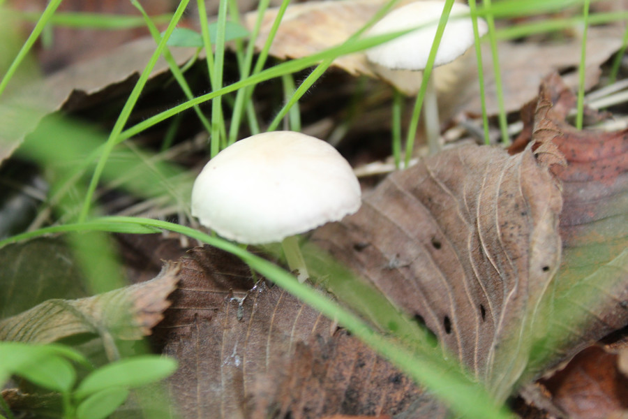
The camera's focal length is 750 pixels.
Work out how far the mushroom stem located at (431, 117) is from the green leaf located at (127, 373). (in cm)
10.6 cm.
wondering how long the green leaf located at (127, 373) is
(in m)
0.014 m.
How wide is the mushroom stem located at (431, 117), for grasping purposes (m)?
0.003 m.
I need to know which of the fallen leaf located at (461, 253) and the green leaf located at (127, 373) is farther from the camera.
The fallen leaf.
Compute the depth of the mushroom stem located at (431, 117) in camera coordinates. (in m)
0.182 m.
